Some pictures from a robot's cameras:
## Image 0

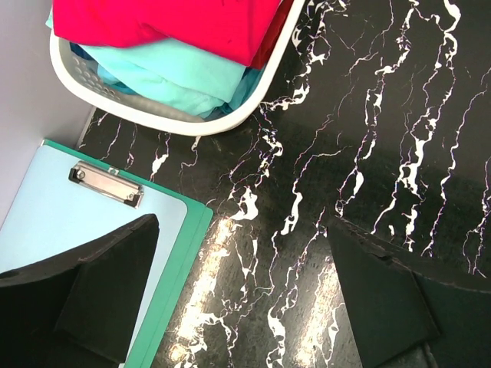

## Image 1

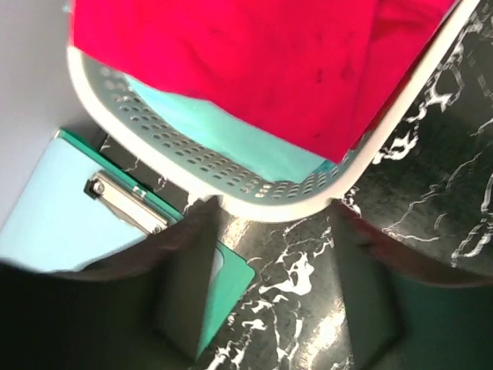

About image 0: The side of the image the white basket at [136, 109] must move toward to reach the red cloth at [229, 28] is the right.
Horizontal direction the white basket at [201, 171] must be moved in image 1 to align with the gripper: right.
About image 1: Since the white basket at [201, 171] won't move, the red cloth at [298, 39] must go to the left in the image to meet it.
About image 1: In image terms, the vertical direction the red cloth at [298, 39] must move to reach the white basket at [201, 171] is down.
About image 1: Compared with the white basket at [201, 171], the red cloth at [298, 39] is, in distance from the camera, closer.
